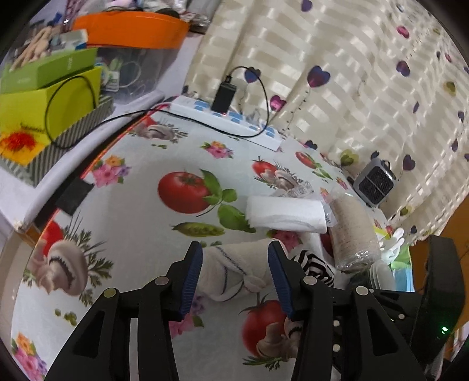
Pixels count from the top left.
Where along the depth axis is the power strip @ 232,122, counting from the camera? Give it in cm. Somewhere near 35.7 centimetres.
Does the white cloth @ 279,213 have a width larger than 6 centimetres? No
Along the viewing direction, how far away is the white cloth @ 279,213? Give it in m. About 0.206 metres.
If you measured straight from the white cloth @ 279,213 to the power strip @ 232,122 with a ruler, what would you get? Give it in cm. About 24.0 centimetres.
